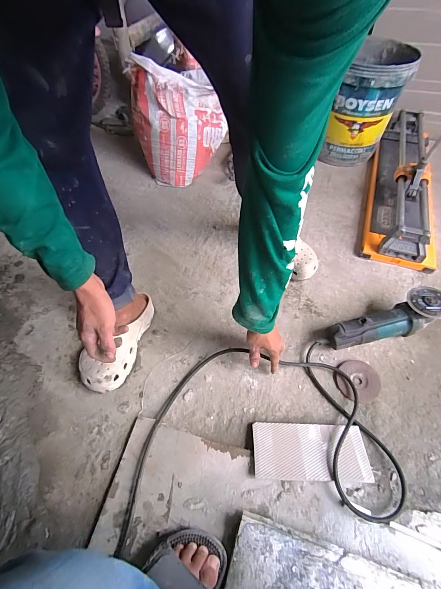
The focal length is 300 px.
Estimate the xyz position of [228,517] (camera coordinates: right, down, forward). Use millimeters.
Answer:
(14, 403, 507)

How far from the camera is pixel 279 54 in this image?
0.260 m

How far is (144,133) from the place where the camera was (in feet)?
3.517

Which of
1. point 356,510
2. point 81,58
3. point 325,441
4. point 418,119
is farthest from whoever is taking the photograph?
point 418,119

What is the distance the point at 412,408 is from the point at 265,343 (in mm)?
377

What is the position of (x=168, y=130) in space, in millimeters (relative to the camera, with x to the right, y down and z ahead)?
(-174, -539, 1029)

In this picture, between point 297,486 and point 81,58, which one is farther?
point 297,486

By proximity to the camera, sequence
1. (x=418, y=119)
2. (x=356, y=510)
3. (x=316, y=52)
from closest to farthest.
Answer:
1. (x=316, y=52)
2. (x=356, y=510)
3. (x=418, y=119)

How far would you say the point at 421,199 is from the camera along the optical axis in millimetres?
909

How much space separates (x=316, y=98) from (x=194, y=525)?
2.084 ft

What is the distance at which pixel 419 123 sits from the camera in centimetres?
122.1

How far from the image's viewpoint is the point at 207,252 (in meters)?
0.927

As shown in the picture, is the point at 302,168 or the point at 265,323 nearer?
the point at 302,168

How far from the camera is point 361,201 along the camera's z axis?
41.81 inches

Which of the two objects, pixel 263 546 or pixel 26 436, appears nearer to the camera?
pixel 263 546

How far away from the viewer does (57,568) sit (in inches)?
5.41

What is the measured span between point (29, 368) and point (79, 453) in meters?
0.234

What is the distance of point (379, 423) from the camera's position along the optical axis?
617 mm

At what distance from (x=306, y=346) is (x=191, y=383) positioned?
0.953ft

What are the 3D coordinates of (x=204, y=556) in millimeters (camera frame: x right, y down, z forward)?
(-26, 428, 455)

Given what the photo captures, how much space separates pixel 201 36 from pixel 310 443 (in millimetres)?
717

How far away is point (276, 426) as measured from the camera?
1.989 feet

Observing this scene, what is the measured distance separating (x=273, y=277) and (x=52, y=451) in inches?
21.98
